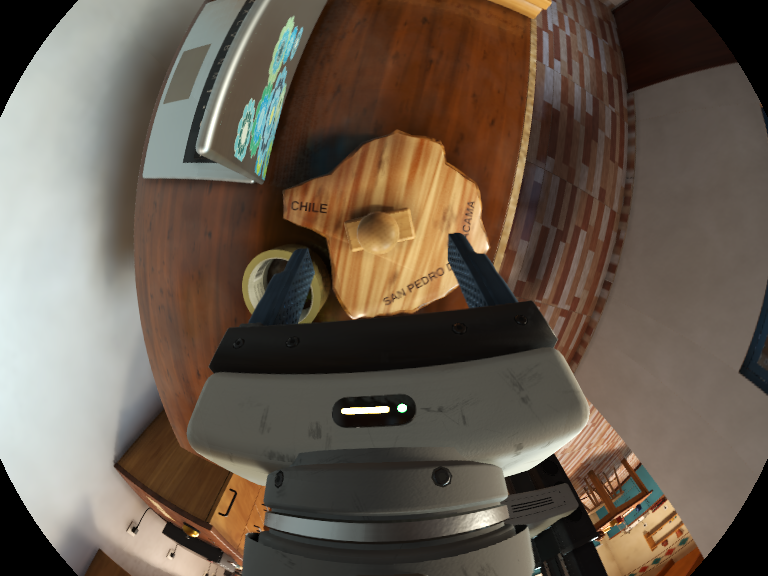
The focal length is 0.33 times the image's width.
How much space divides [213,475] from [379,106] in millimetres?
1355

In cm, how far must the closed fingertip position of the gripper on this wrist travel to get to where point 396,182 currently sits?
10.5

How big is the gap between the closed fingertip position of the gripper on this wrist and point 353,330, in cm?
9.4

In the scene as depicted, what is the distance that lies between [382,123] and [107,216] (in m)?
1.01

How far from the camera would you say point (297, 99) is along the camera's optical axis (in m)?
0.23

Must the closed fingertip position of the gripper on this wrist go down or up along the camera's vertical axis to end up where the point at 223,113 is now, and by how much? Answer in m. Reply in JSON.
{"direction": "up", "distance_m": 0.034}

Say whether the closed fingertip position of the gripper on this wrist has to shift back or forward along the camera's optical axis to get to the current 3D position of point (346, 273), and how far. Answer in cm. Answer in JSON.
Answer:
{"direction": "forward", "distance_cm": 9.3}

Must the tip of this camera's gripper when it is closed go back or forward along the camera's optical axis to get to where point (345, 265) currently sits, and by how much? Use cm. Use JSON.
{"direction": "forward", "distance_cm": 9.1}

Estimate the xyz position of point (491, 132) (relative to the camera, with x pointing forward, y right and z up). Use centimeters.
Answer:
(24.5, 12.9, 18.7)

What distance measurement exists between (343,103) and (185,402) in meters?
0.60

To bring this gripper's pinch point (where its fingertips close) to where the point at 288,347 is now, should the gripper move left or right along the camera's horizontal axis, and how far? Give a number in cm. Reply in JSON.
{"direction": "left", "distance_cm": 2.6}

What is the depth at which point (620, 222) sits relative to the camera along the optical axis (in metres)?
0.95

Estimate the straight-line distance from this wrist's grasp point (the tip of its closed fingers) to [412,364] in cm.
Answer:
10.8

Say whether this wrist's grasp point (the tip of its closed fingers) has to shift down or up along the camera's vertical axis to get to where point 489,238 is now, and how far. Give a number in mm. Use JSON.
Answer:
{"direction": "up", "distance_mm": 37}

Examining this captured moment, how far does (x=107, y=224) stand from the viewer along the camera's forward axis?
49.1 cm

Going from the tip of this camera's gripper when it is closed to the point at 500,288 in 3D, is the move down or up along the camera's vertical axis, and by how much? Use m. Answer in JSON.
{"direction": "down", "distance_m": 0.023}

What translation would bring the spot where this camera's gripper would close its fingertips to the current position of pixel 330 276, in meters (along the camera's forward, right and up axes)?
(0.136, -0.061, -0.009)

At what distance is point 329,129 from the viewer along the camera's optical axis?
248mm

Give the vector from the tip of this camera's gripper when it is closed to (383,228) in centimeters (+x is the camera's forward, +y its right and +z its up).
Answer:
(0.7, 0.3, 1.8)

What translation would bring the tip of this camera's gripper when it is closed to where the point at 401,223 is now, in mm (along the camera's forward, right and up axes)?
(62, 19, 36)
